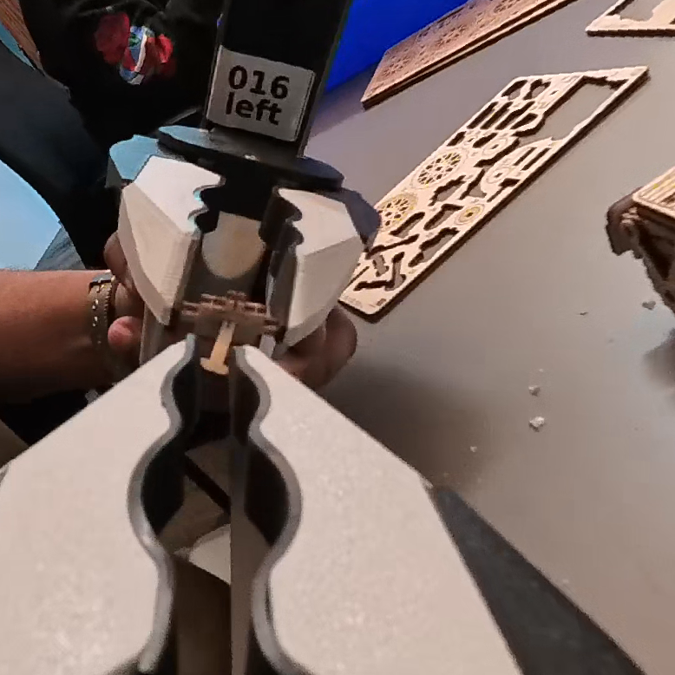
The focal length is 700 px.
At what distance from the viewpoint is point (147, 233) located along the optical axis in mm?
177

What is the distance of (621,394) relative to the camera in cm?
22.5

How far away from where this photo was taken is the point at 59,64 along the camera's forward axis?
114.4cm

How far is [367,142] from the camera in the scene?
0.507m

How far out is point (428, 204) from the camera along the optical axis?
0.382 m

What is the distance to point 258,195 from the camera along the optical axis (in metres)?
0.257

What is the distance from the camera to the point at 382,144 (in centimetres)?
49.1

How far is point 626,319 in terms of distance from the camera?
0.248 meters

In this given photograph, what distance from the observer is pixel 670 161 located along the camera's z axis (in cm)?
30.1
